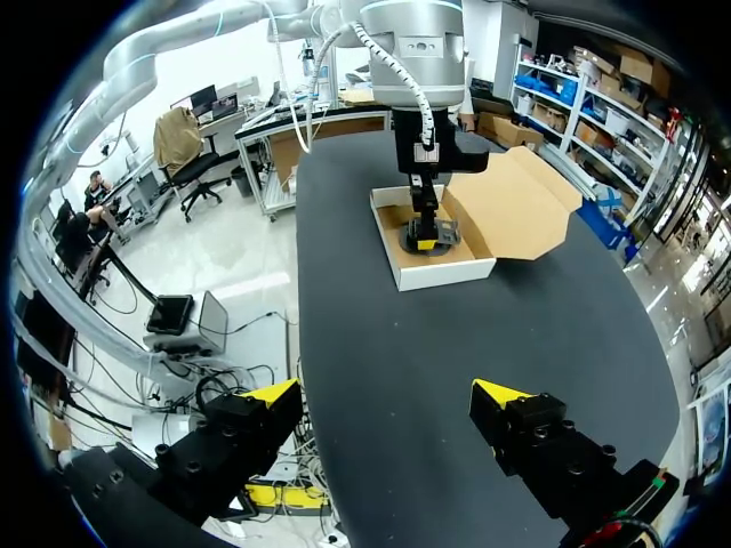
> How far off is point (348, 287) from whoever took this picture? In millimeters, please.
roughly 330 millimeters
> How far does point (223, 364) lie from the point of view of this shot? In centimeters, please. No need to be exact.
roughly 84 centimeters
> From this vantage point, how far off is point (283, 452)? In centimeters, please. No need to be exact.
roughly 70 centimeters
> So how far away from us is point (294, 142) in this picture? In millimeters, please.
roughly 1335 millimeters
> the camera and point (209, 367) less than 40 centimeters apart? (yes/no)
no
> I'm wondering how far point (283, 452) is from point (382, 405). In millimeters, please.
roughly 760 millimeters
